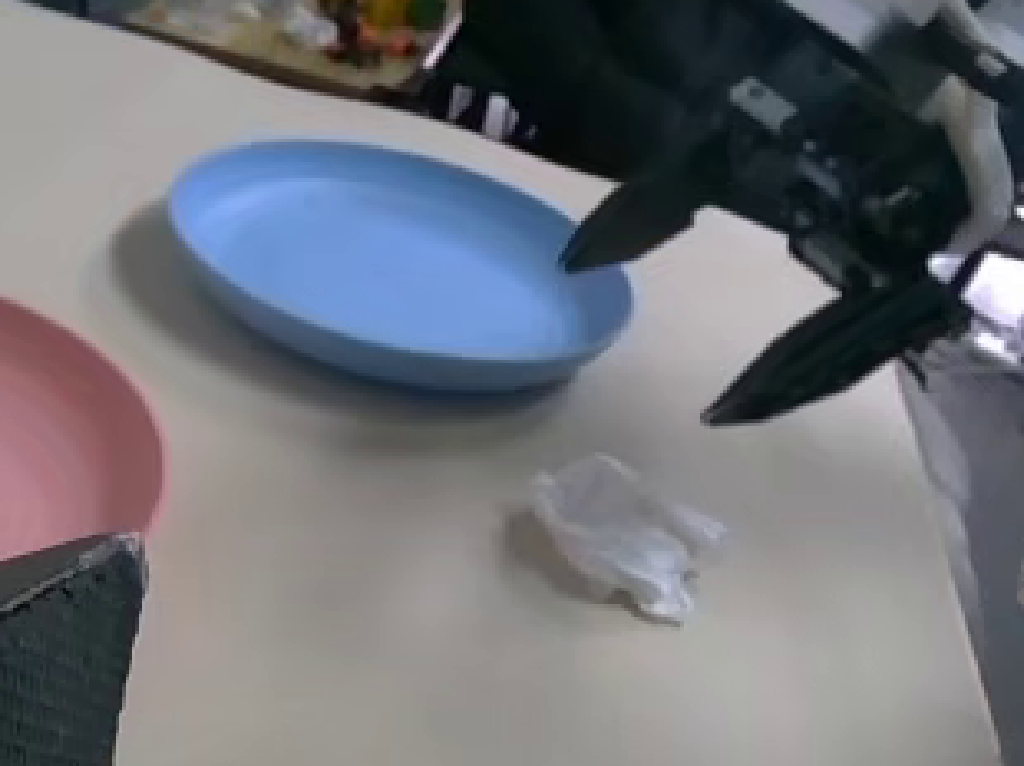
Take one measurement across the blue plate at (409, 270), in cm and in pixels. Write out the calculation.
True size ≈ 18.5 cm
Endpoints: (170, 211), (625, 324)
Apparent size = sqrt((625 - 170)^2 + (324 - 211)^2) = 469 px
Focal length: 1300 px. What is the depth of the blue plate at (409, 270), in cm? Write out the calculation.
Distance from the camera = focal length * true size / apparent size = 1300 * 18.5 / 469 = 51.3 cm
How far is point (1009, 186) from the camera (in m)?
0.37
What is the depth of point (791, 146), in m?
0.39
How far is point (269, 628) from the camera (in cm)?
34.6
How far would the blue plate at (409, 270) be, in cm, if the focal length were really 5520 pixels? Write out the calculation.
Distance from the camera = focal length * true size / apparent size = 5520 * 18.5 / 469 = 217.7 cm
